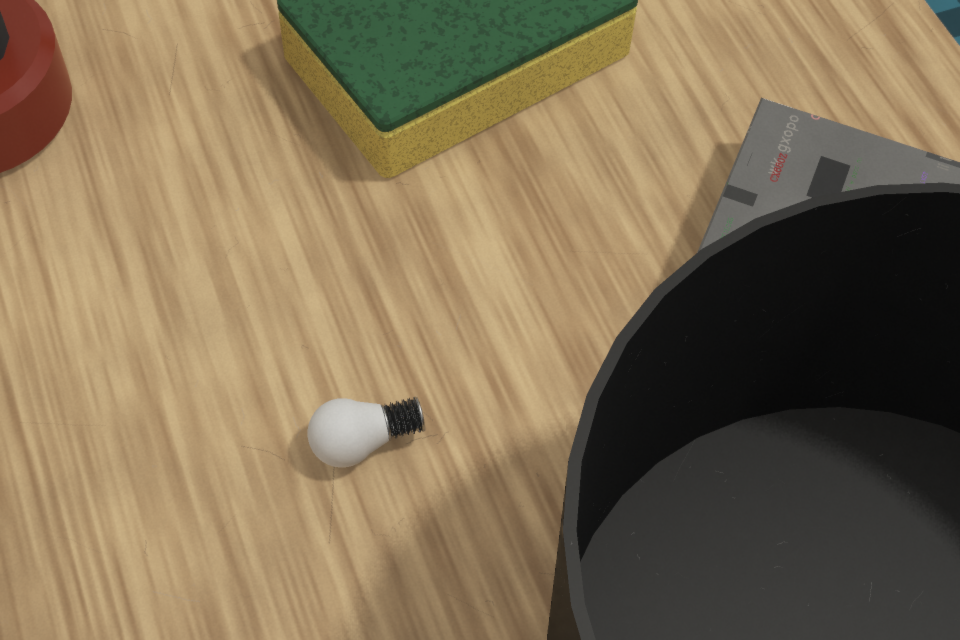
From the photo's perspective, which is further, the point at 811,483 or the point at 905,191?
the point at 811,483

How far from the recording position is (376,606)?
41.3 centimetres

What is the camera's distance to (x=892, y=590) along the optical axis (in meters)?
0.415

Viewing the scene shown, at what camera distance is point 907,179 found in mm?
471

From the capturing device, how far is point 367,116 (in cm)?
47.7

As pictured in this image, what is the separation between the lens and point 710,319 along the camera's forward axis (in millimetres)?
374

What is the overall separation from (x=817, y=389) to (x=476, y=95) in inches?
6.20

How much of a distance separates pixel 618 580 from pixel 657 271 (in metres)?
0.117

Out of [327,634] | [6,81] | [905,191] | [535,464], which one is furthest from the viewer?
[6,81]

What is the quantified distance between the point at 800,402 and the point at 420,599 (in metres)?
0.137

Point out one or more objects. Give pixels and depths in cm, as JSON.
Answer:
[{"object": "bulb", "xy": [360, 428], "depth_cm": 42.3}]

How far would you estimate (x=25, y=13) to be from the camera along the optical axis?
489 mm

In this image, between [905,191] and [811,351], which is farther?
[811,351]

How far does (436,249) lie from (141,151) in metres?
0.116

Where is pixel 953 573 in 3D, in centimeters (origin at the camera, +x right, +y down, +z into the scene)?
(14.4, 7.7, 41.9)

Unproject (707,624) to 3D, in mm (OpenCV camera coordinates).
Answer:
(67, 90, 408)

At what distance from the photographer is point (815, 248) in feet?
1.211

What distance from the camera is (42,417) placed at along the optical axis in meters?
0.443
